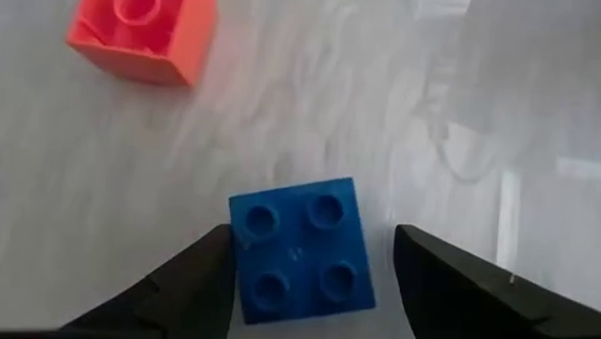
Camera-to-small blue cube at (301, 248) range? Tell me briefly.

Estimated at 9.7 centimetres.

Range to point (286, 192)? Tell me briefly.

Roughly 10.0 centimetres from the viewpoint.

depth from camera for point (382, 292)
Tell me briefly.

Roughly 11.5 centimetres from the viewpoint.

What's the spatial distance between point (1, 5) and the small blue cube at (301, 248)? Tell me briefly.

Approximately 14.0 centimetres.

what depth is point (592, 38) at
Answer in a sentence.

The camera is 12.7 centimetres from point (592, 38).

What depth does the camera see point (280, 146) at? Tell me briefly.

Looks like 12.5 centimetres.

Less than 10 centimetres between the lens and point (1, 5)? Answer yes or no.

no

